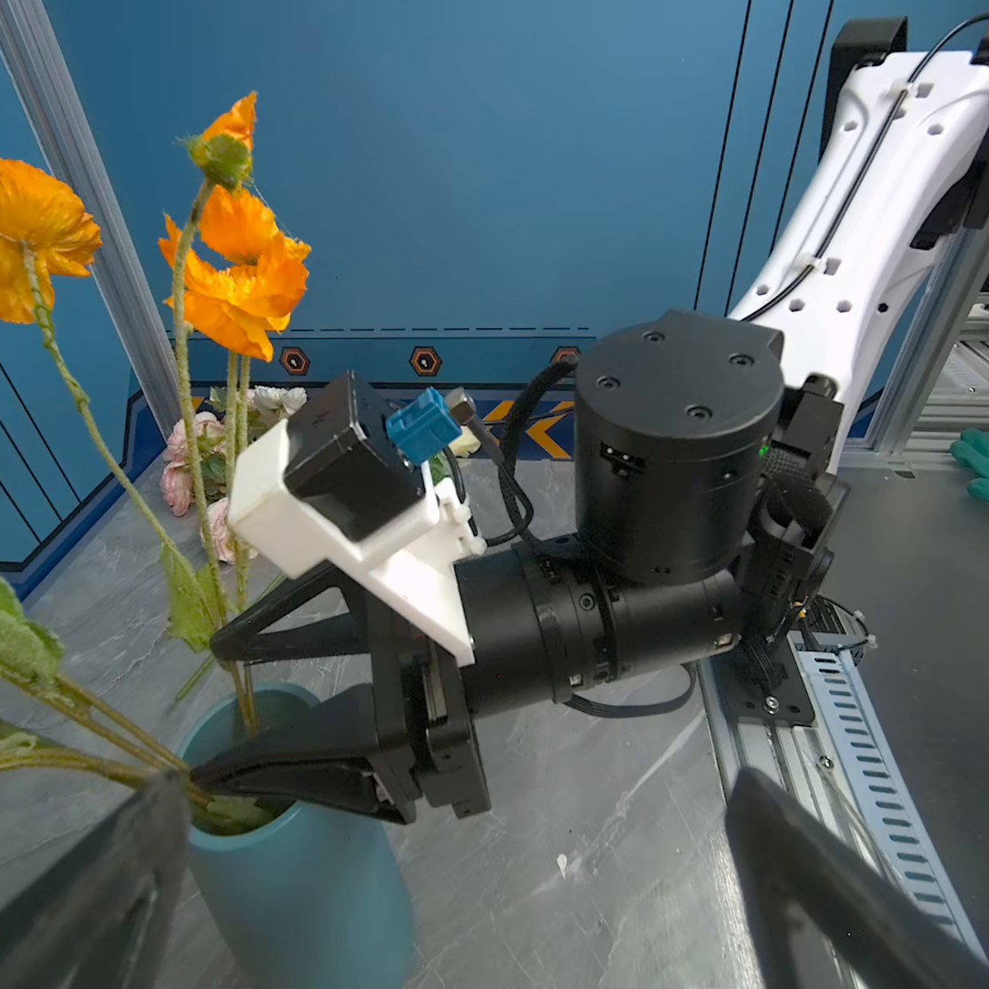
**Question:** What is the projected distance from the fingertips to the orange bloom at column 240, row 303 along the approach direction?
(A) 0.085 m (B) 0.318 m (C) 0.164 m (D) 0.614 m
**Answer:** C

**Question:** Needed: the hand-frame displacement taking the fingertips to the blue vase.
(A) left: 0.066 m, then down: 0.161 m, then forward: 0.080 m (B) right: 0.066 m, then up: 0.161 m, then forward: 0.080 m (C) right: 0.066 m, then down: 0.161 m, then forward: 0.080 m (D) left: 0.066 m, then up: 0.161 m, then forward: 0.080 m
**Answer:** A

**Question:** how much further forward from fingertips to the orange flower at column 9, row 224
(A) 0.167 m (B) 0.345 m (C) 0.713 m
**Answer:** A

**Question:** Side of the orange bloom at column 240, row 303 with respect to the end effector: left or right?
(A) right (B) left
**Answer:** B

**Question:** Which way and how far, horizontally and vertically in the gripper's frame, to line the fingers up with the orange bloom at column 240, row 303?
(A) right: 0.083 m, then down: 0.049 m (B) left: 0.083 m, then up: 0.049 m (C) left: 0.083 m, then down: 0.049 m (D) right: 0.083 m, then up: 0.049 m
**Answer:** B

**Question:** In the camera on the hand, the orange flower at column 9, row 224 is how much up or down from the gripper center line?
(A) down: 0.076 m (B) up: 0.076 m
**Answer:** B

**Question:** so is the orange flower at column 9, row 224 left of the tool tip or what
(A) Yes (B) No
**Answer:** A

